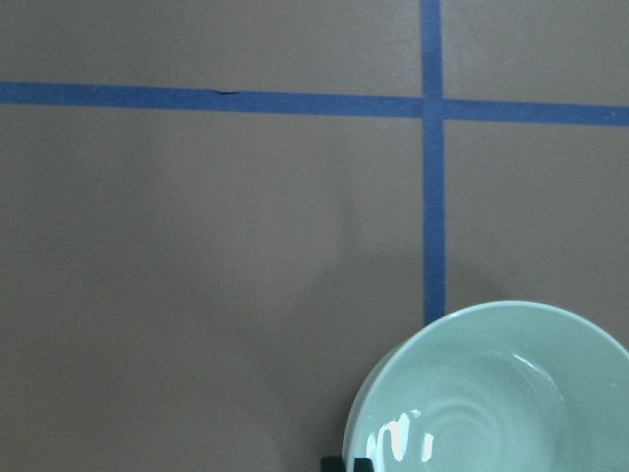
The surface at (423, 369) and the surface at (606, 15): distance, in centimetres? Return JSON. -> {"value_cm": 19.4}
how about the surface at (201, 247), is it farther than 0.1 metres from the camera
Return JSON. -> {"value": true}
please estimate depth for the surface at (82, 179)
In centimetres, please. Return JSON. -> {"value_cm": 19.7}
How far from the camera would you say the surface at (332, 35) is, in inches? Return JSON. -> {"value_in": 8.3}
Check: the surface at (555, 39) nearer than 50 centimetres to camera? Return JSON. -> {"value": true}
